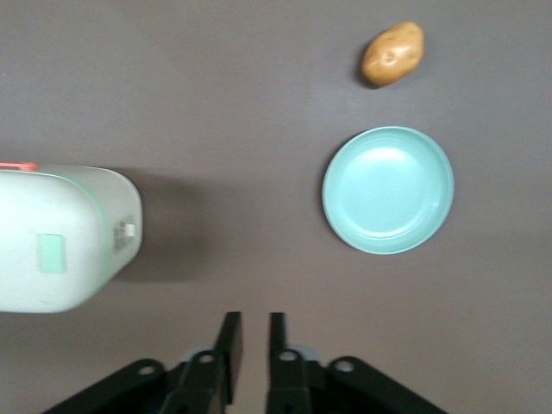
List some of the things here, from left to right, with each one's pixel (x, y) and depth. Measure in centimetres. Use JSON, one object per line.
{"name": "white toaster", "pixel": [65, 231], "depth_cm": 35.3}
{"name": "turquoise plate", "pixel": [387, 190], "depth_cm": 52.2}
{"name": "brown potato", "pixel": [398, 50], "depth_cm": 44.4}

